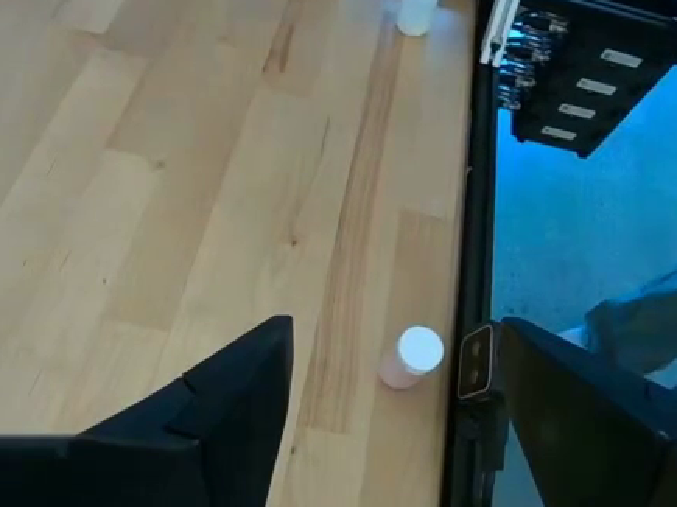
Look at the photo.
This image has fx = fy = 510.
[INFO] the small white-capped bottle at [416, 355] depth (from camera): 28.5 cm.
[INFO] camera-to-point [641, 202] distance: 152.2 cm.
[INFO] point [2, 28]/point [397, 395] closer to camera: Point [397, 395].
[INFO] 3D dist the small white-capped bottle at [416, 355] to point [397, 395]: 6.3 cm.
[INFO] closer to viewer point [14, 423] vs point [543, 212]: Point [14, 423].
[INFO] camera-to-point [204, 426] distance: 6.3 cm.
